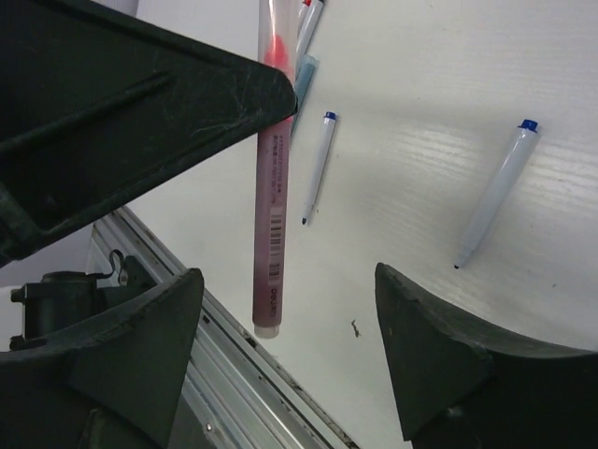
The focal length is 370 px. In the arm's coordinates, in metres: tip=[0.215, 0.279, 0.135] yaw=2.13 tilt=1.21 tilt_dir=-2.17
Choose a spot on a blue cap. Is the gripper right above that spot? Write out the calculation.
Blue cap: pixel (530, 125)
Where the gripper would land: (287, 274)
Offset right in the picture ≈ 0.068 m
Offset up in the picture ≈ 0.071 m
Picture right, in the arm's axes = (cos(yaw), sin(yaw)) = (cos(2.13), sin(2.13)) = (-0.531, 0.848)
Picture up, in the arm's axes = (-sin(yaw), cos(yaw)) = (-0.848, -0.531)
Move = offset right × picture right + offset up × picture up = 0.068 × (-0.531, 0.848) + 0.071 × (-0.848, -0.531) = (-0.096, 0.020) m
New position = tip + move = (0.215, 0.279) + (-0.096, 0.020) = (0.119, 0.299) m
Length of the move = √((-0.096)² + 0.020²) = 0.098 m
Lined up (within 0.02 m)? 0.098 ≥ 0.02, so no
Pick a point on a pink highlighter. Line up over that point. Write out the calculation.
Pink highlighter: pixel (277, 44)
Where the gripper would land: (287, 274)
Offset right in the picture ≈ 0.034 m (as if seen from straight overhead; perspective puts the point's pixel left of the landing spot)
Offset up in the picture ≈ 0.068 m
Picture right, in the arm's axes = (cos(yaw), sin(yaw)) = (cos(2.13), sin(2.13)) = (-0.531, 0.848)
Picture up, in the arm's axes = (-sin(yaw), cos(yaw)) = (-0.848, -0.531)
Move = offset right × picture right + offset up × picture up = 0.034 × (-0.531, 0.848) + 0.068 × (-0.848, -0.531) = (-0.076, -0.007) m
New position = tip + move = (0.215, 0.279) + (-0.076, -0.007) = (0.139, 0.272) m
Length of the move = √((-0.076)² + (-0.007)²) = 0.076 m
Lined up to begin with (within 0.02 m)? 0.076 ≥ 0.02, so no
